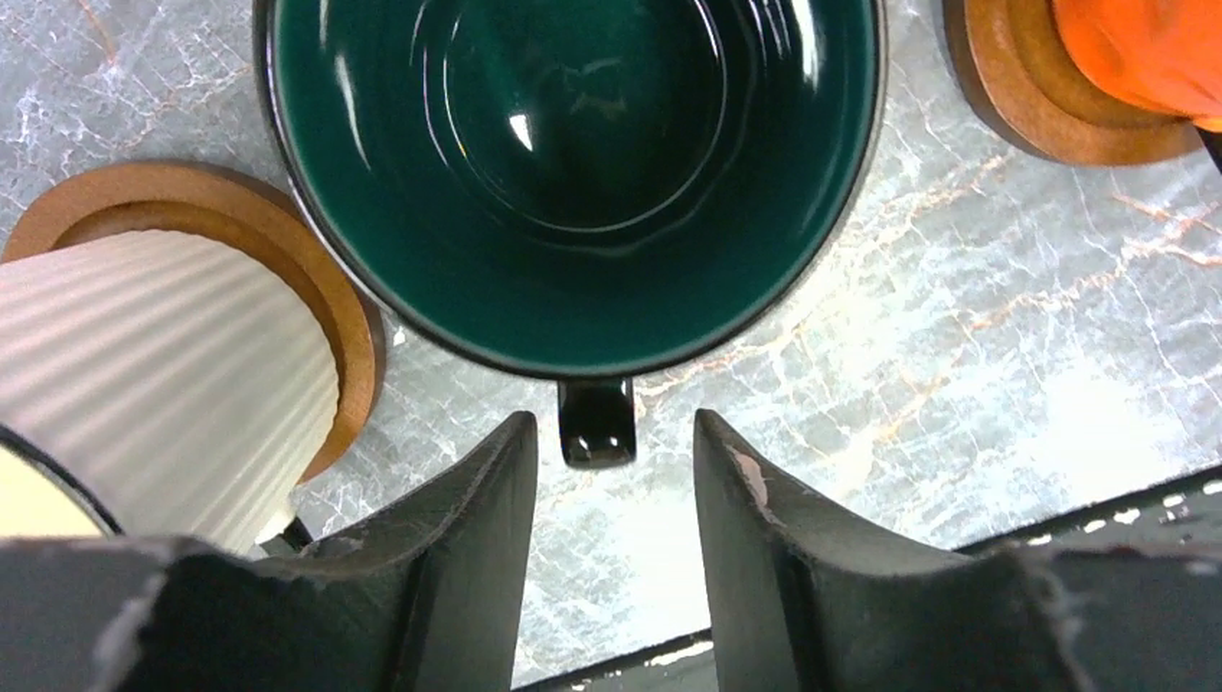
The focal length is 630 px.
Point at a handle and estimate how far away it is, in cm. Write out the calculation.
Location: (594, 421)
Edges: (559, 426), (634, 423)
Apparent size = √((634 − 559)² + (426 − 423)²) = 75 px
True size ≈ 1.6 cm
Distance from the camera = focal length × true size / apparent size = 630 × 1.6 / 75 = 13.4 cm
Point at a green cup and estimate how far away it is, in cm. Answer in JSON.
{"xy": [577, 160], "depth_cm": 15.8}
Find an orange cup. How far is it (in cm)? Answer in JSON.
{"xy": [1139, 49], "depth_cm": 13.8}
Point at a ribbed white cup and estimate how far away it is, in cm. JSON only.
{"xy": [146, 375], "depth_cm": 12.2}
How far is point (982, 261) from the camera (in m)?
0.197
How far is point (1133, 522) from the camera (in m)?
0.239
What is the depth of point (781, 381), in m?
0.211
